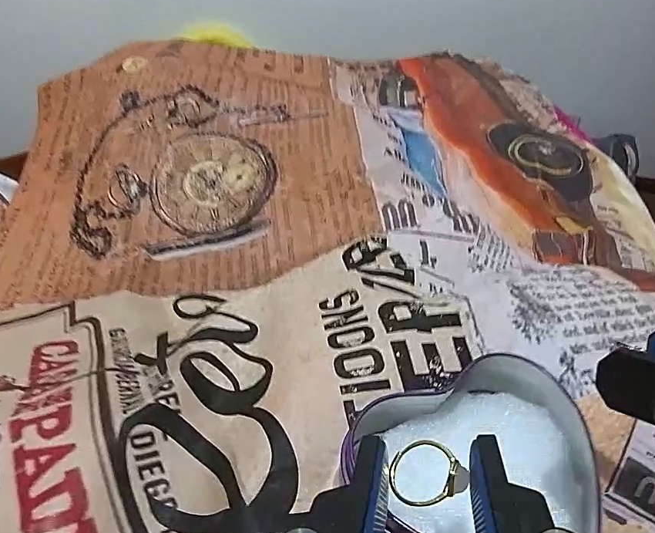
what is distance of the heart-shaped tin seen at (573, 445) to the camera
(Unit: inches) Number only. 6.4
depth of the blanket seen at (246, 206)
(Unit: inches) Number only. 17.4
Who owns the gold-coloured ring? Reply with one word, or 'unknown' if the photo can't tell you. Unknown
For this image, determine the depth of the spot at pixel (290, 304). (Unit: inches) Number only. 10.8
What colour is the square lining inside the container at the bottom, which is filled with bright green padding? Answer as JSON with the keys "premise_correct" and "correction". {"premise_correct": false, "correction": "The padding inside the container is white, not bright green, and the container is not square but has a curved, heart-like shape."}
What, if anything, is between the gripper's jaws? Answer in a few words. A gold-coloured ring
